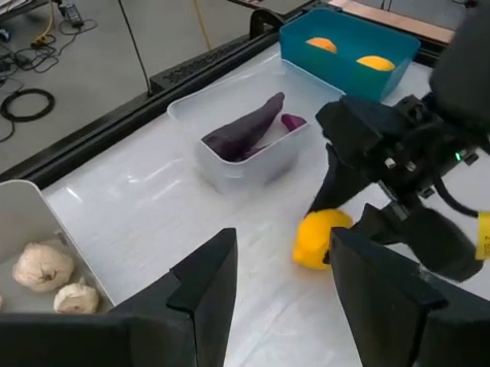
Always grabbing the leftmost remaining item in view, which of the slim dark purple eggplant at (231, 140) or the yellow fruit at (314, 233) gets picked second?
The yellow fruit.

Split the photo with one vertical cut so the yellow fruit at (314, 233) and the slim dark purple eggplant land in different parts: is the slim dark purple eggplant in the right or left part?
Left.

